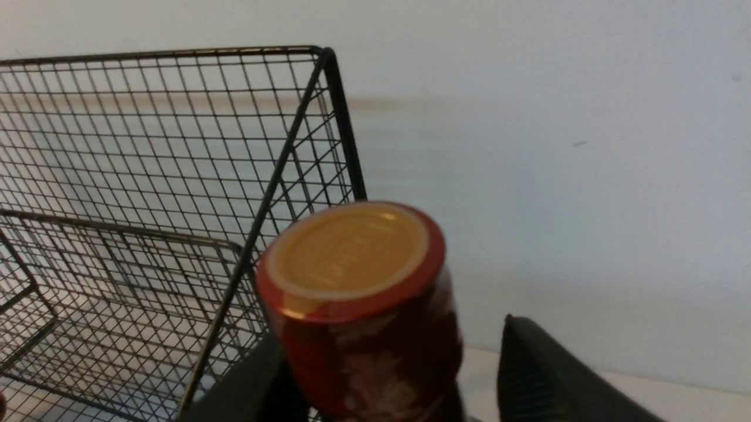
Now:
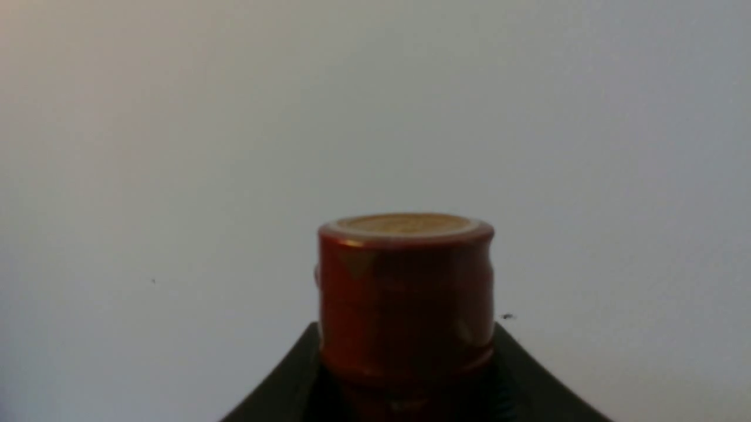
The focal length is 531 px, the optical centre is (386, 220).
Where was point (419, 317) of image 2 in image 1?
moved
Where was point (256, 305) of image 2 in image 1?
out of view
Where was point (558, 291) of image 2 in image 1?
out of view
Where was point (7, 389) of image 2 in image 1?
out of view
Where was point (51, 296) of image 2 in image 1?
out of view
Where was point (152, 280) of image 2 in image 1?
out of view
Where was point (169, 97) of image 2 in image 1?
out of view
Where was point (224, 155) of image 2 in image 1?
out of view
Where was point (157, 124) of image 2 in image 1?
out of view
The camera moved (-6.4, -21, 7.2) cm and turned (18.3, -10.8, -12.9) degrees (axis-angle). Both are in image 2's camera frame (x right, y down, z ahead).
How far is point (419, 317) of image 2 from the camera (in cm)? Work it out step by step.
Same point in image 1: it moved, so can't triangulate
Estimated depth ≈ 8.6 cm
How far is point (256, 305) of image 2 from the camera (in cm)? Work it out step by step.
Same point in image 1: out of view, so can't triangulate
Estimated depth ≈ 29.3 cm
